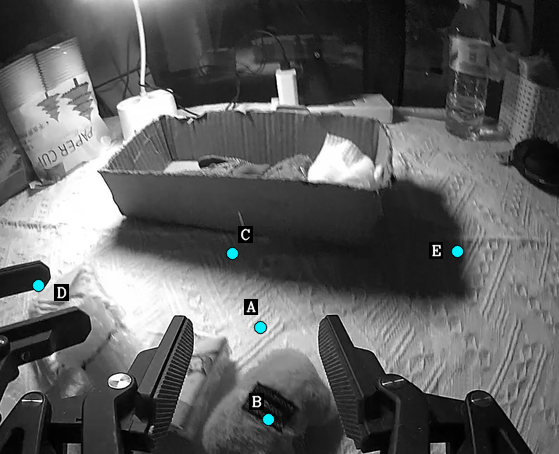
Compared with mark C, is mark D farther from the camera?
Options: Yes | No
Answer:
No
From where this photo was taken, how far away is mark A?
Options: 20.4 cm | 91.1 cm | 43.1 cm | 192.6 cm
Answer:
20.4 cm
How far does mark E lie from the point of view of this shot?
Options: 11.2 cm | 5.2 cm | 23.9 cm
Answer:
23.9 cm
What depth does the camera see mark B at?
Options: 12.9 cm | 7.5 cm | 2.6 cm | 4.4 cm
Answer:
12.9 cm
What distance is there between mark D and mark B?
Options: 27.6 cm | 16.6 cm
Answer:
16.6 cm
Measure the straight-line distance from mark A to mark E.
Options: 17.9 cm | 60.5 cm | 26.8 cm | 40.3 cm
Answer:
17.9 cm
